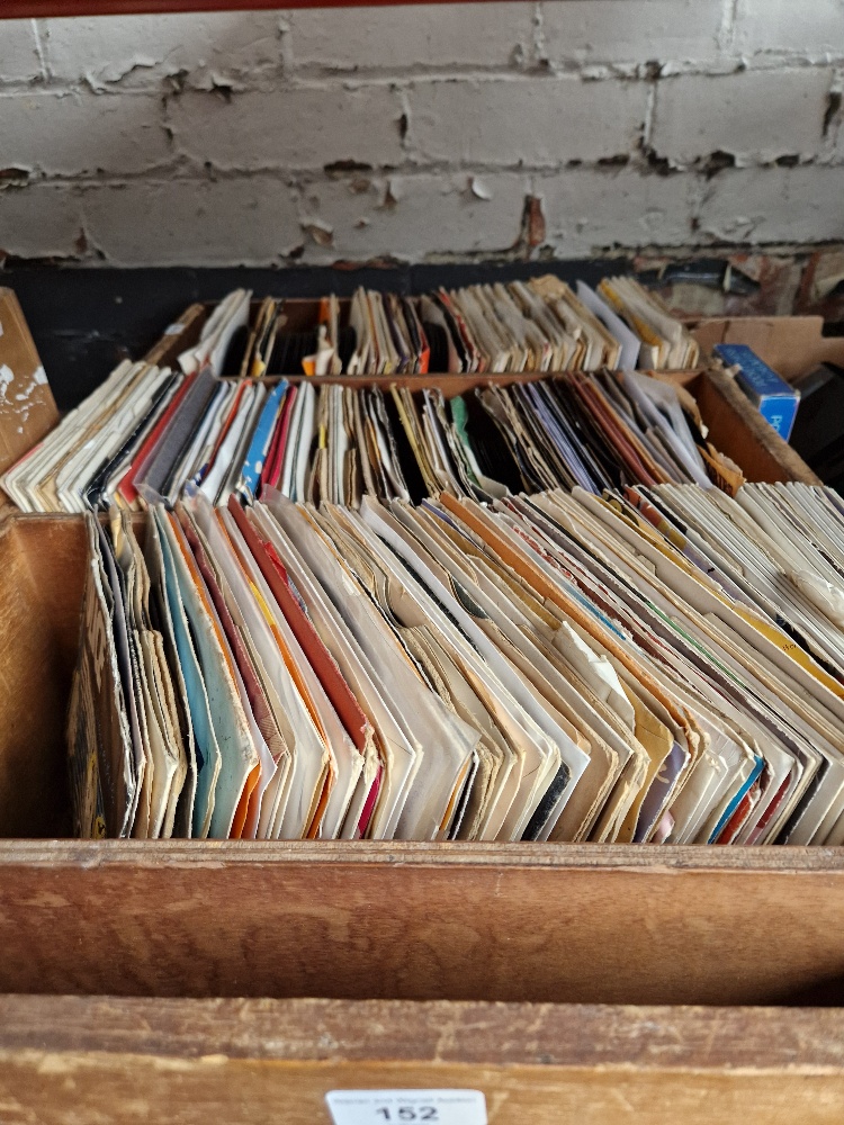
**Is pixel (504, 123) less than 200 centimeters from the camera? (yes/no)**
Yes.

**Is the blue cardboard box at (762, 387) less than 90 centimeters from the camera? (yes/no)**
Yes.

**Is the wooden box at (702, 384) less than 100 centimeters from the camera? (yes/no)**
Yes.

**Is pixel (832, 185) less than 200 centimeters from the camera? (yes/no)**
Yes.

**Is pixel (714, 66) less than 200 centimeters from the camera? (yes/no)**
Yes.

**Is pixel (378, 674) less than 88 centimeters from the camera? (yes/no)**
Yes.

